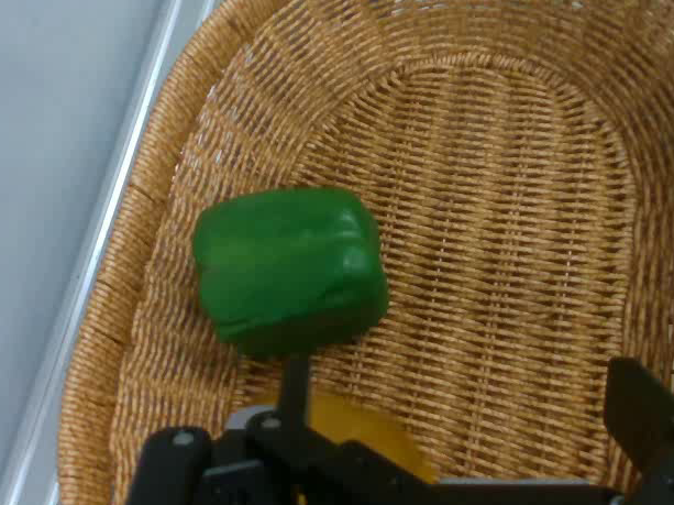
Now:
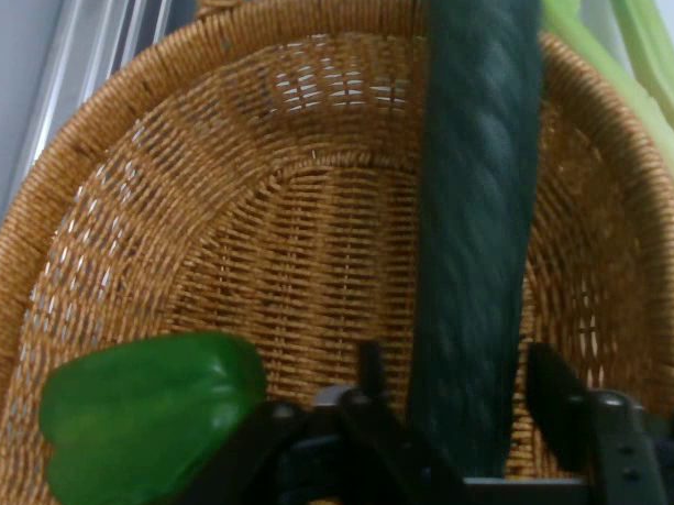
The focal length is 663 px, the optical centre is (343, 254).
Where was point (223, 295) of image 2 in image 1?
[341, 174]
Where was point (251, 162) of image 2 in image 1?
[375, 57]
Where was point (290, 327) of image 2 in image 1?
[402, 206]
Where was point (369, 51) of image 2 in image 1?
out of view
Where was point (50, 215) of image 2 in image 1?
[203, 81]
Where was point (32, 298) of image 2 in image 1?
[182, 154]
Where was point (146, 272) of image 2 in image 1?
[273, 150]
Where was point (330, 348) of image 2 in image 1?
[437, 226]
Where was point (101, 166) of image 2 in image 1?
[247, 45]
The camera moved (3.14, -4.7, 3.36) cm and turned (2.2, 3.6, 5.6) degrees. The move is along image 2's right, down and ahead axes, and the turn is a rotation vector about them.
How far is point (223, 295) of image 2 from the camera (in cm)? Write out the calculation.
Same point in image 1: (341, 174)
Lens distortion: small
Without the rotation = (341, 174) rotated by (-2.2, -3.6, -5.6) degrees = (293, 202)
Shift in y = 202 − 295 = -93 px
Pixels from centre = 202 − 254 = -52 px
Depth = (focal length × move down − pixels from centre × move ahead) / shift = (663 × (-4.7) − (-52) × 3.36) / (-93) = (-3116.1 − (-174.72)) / (-93) = -2941.38 / (-93) = 31.6 cm
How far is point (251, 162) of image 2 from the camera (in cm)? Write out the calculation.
Same point in image 1: (375, 57)
Lens distortion: small
Without the rotation = (375, 57) rotated by (-2.2, -3.6, -5.6) degrees = (315, 84)
Shift in y = 84 − 162 = -78 px
Pixels from centre = 84 − 254 = -170 px
Depth = (focal length × move down − pixels from centre × move ahead) / shift = (663 × (-4.7) − (-170) × 3.36) / (-78) = (-3116.1 − (-571.2)) / (-78) = -2544.9 / (-78) = 32.6 cm
